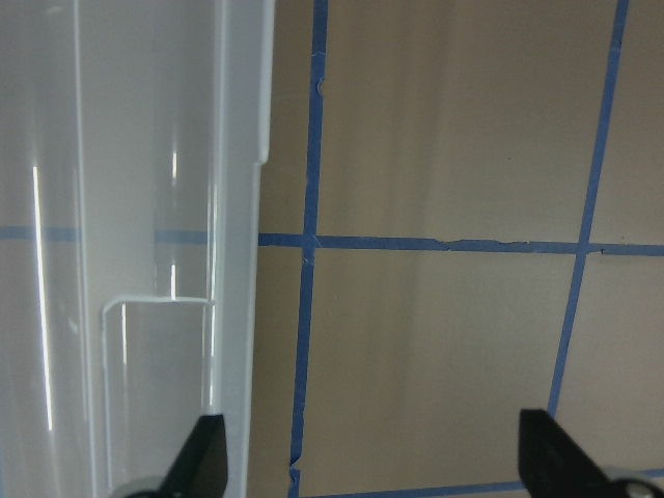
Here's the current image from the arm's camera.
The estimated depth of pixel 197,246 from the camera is 36.1 centimetres.
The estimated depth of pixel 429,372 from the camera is 42.3 centimetres.
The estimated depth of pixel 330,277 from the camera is 38.5 centimetres.
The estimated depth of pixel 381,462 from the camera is 43.8 centimetres.
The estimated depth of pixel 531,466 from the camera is 13.6 centimetres.
